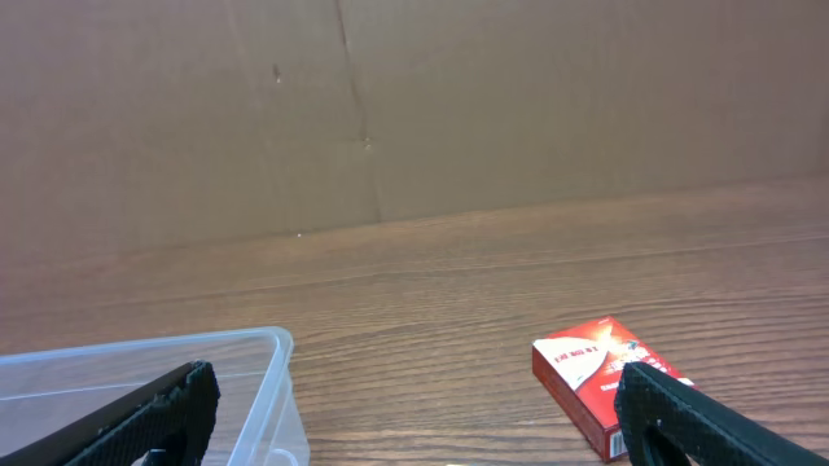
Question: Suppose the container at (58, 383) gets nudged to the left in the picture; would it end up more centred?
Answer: no

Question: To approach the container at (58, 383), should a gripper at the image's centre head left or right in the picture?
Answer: left

